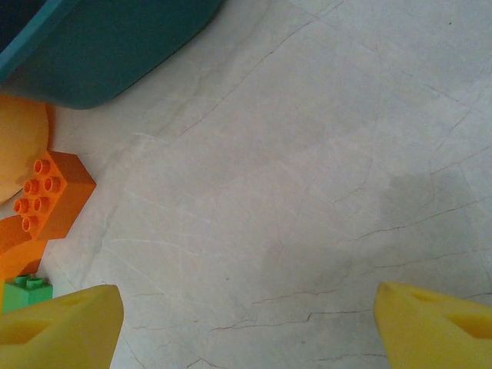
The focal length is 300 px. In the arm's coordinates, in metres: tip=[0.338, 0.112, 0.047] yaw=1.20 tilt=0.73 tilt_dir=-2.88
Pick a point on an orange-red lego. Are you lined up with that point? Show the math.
Orange-red lego: pixel (50, 193)
Going straight down, the gripper lands at: (288, 278)
Error right in the picture ≈ -0.140 m
Error up in the picture ≈ 0.041 m
Picture right, in the arm's axes = (cos(yaw), sin(yaw)) = (cos(1.20), sin(1.20)) = (0.362, 0.932)
Picture up, in the arm's axes = (-sin(yaw), cos(yaw)) = (-0.932, 0.362)
Move = error right × picture right + error up × picture up = -0.140 × (0.362, 0.932) + 0.041 × (-0.932, 0.362) = (-0.089, -0.116) m
Target = tip + move = (0.338, 0.112) + (-0.089, -0.116) = (0.249, -0.004) m
Distance to move = √((-0.089)² + (-0.116)²) = 0.146 m
Lined up (within 0.02 m)? 0.146 ≥ 0.02, so no
